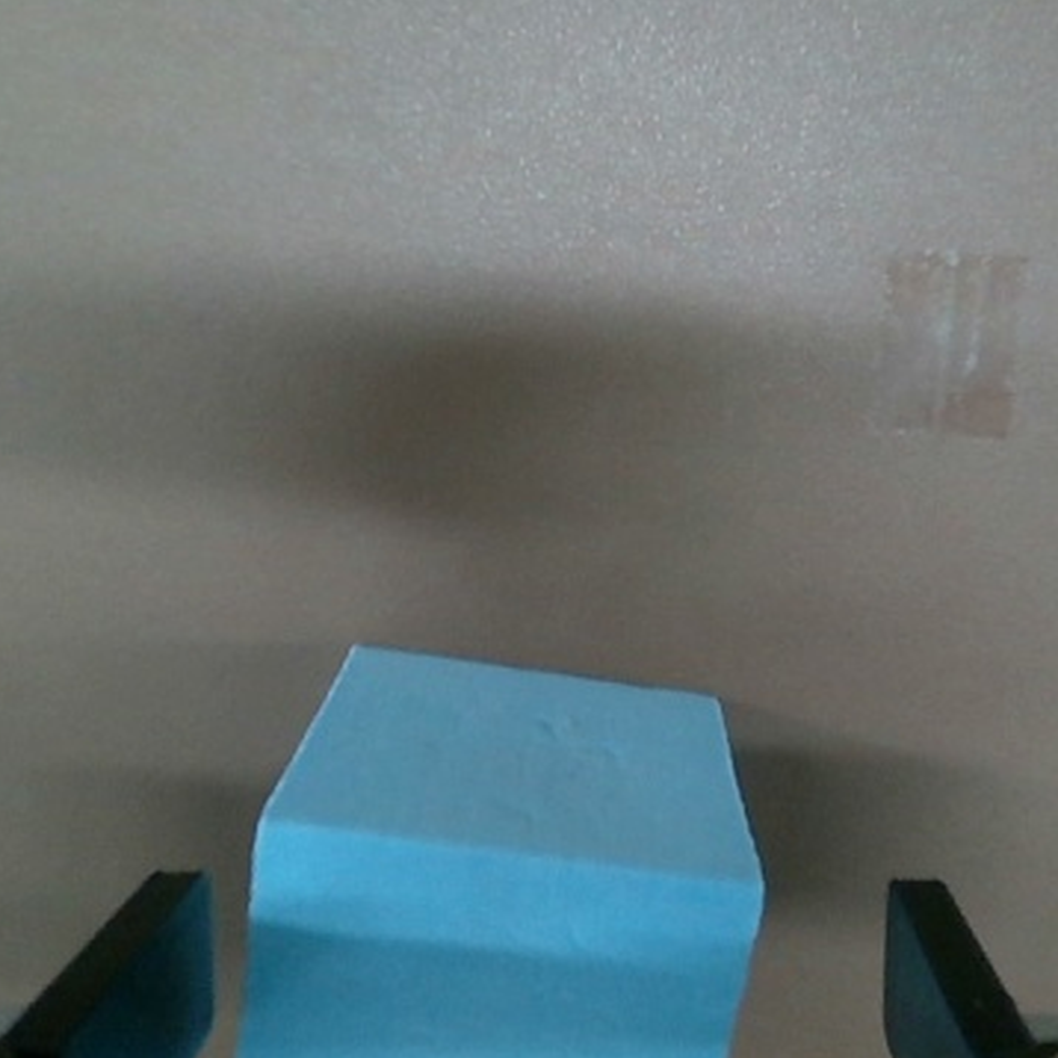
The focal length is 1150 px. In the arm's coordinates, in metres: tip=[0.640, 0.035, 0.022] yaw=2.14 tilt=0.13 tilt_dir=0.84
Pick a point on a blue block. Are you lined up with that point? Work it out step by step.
Blue block: pixel (509, 902)
Spot straight below the gripper: (552, 900)
Error right in the image ≈ -0.004 m
Error up in the image ≈ 0.017 m
Image right, in the arm's axes = (cos(yaw), sin(yaw)) = (cos(2.14), sin(2.14)) = (-0.539, 0.842)
Image up, in the arm's axes = (-sin(yaw), cos(yaw)) = (-0.842, -0.539)
Move = error right * image right + error up * image up = -0.004 * (-0.539, 0.842) + 0.017 * (-0.842, -0.539) = (-0.012, -0.013) m
Target = tip + move = (0.640, 0.035) + (-0.012, -0.013) = (0.628, 0.022) m
Distance to move = sqrt((-0.012)^2 + (-0.013)^2) = 0.018 m
Lined up (within 0.02 m)? 0.018 < 0.02, so yes
